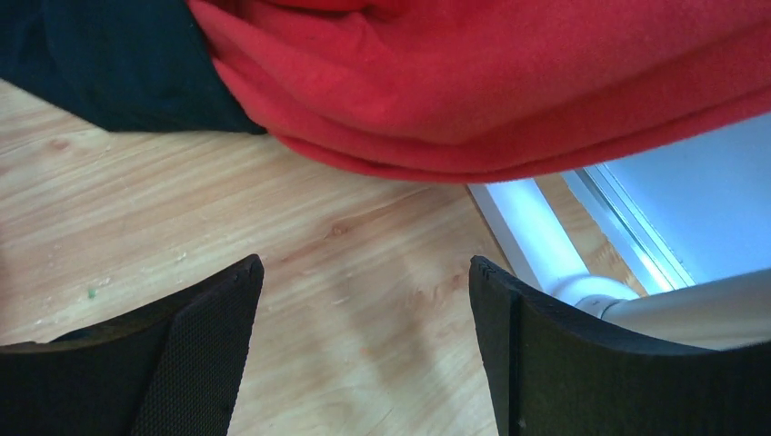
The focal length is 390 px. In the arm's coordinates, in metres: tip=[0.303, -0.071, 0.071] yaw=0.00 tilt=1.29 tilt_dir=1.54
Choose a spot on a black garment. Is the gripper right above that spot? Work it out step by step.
Black garment: pixel (108, 56)
Going straight down, the gripper lands at: (354, 300)
Offset right in the image ~ -0.123 m
Offset up in the image ~ 0.098 m
Image right, in the arm's axes = (cos(yaw), sin(yaw)) = (cos(0.00), sin(0.00)) = (1.000, 0.000)
Image up, in the arm's axes = (-sin(yaw), cos(yaw)) = (0.000, 1.000)
Move = offset right * image right + offset up * image up = -0.123 * (1.000, 0.000) + 0.098 * (0.000, 1.000) = (-0.123, 0.098) m
Goal = tip + move = (0.303, -0.071) + (-0.123, 0.098) = (0.180, 0.027) m
Distance to move = sqrt((-0.123)**2 + 0.098**2) = 0.157 m
Lined up (within 0.02 m)? 0.157 >= 0.02, so no
